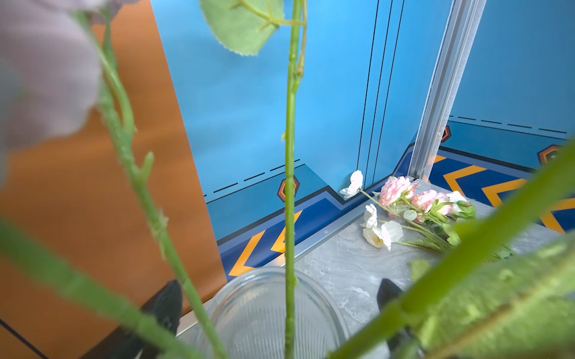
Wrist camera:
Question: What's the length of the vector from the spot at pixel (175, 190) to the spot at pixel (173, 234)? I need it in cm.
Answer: Roughly 5.8 cm

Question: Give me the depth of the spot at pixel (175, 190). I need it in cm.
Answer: Roughly 23.8 cm

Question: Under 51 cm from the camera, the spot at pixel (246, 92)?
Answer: Yes

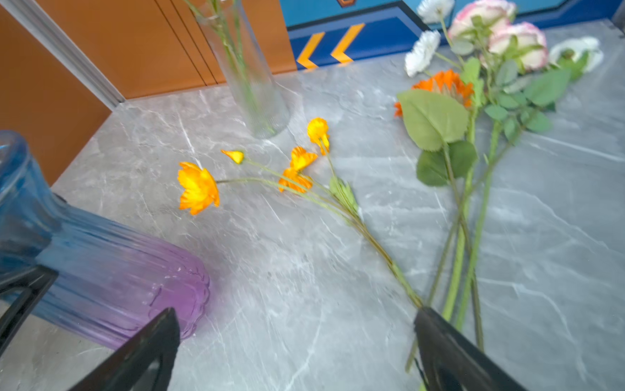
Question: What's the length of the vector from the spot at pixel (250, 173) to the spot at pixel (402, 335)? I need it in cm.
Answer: Roughly 30.4 cm

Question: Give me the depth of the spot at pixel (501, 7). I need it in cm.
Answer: Roughly 35.9 cm

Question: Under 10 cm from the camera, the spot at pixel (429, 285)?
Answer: No

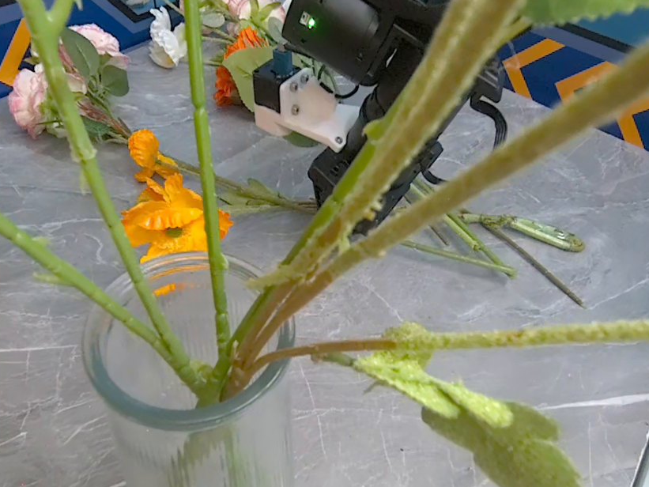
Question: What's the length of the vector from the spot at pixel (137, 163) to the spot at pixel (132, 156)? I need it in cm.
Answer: Roughly 4.1 cm

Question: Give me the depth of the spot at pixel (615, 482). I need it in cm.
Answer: Roughly 35.1 cm

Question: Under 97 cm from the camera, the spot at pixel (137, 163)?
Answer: Yes

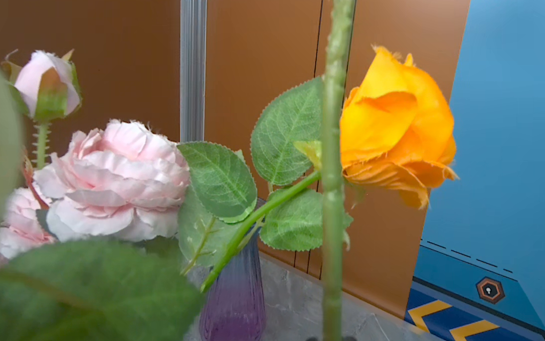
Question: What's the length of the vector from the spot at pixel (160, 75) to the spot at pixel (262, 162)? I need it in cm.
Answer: Roughly 72.3 cm

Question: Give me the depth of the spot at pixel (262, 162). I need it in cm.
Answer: Roughly 19.2 cm

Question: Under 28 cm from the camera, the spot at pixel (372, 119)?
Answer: Yes

